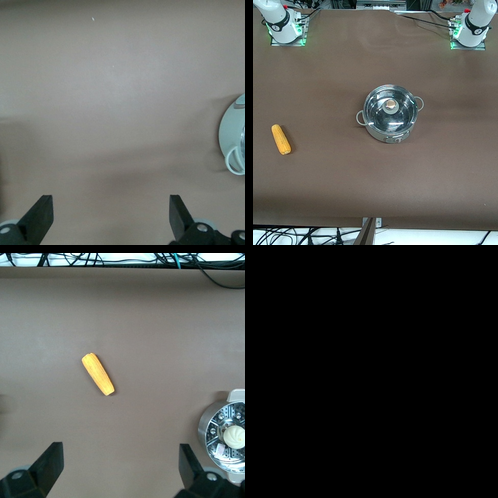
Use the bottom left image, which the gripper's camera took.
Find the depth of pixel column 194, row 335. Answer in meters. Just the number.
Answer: 0.682
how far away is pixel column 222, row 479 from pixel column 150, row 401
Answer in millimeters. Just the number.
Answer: 602
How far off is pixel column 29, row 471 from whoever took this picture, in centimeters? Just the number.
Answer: 11.8
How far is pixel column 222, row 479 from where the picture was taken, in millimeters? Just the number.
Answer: 100
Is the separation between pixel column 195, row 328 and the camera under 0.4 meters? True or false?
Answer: False
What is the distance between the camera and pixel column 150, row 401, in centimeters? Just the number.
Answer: 69.9
